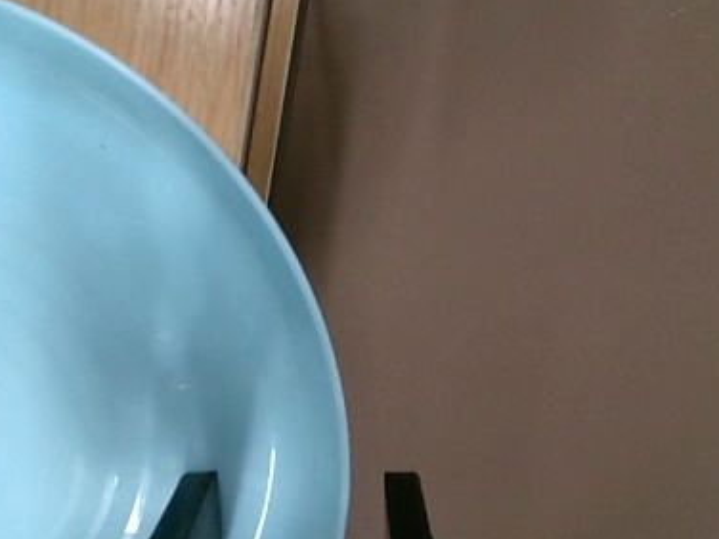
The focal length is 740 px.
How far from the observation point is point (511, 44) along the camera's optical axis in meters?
0.307

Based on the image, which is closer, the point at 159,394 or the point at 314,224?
the point at 159,394

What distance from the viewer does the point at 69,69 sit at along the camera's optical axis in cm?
13.0

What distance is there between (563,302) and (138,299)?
22.8cm

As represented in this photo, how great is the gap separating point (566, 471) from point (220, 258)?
0.255 meters

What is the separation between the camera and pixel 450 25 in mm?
304

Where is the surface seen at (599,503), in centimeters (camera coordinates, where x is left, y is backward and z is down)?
(-11.1, -34.7, 10.8)

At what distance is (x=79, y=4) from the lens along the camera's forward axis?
134 millimetres

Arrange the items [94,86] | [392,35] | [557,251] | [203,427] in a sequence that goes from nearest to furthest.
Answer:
[94,86] → [203,427] → [392,35] → [557,251]

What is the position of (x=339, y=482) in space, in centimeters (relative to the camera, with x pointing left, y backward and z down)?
(0.4, -13.8, 3.9)

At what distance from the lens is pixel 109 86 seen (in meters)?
0.131

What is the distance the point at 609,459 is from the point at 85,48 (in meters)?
0.298

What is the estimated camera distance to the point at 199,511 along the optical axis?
144 mm

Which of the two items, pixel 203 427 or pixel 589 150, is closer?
pixel 203 427

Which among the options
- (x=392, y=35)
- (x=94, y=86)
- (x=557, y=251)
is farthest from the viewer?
(x=557, y=251)

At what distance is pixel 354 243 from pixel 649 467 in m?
0.172

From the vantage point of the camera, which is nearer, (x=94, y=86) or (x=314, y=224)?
(x=94, y=86)

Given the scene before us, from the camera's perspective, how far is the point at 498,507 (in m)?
0.344

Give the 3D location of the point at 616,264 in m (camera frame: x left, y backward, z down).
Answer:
(-0.114, -0.328, -0.002)

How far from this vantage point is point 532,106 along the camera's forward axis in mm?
313

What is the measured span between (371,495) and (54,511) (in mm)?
205

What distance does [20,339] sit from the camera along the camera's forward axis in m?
0.147
